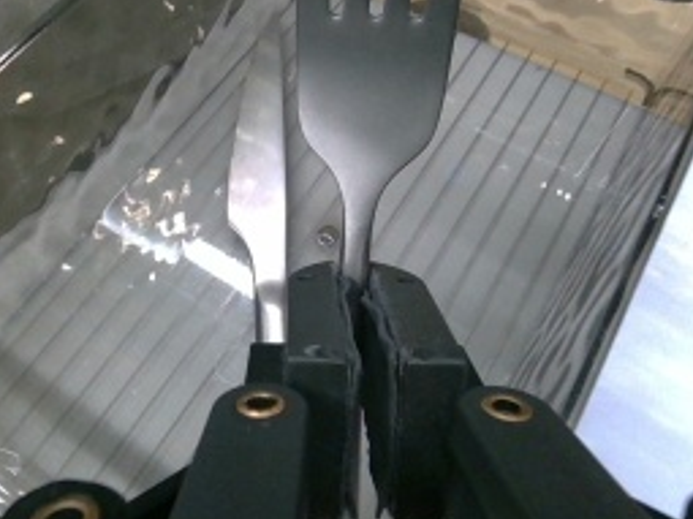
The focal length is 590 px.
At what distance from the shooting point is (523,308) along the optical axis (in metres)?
0.197

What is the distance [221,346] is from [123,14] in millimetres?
107

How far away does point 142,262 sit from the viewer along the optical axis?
0.198m

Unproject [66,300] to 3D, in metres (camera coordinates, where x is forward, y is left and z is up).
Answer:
(0.192, 0.095, -0.014)

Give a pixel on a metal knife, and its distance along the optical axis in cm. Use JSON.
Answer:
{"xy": [259, 213], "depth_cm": 20.5}

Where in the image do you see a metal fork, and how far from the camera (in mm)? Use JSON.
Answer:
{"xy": [376, 74], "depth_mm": 98}

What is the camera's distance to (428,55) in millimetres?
98

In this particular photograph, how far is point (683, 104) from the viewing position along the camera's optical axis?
16.4cm

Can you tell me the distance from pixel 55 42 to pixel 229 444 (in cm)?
14.2

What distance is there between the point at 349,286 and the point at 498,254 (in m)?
0.115

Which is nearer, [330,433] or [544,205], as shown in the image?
[330,433]

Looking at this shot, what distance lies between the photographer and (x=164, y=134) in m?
0.220

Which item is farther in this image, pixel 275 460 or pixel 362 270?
pixel 362 270

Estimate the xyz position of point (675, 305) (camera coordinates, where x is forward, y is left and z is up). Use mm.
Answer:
(200, -105, -15)

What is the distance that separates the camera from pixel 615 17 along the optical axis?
0.227m

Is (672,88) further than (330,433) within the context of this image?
Yes

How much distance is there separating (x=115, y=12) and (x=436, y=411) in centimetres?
15.5

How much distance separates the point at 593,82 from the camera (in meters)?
0.242

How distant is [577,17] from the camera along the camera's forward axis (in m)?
0.233
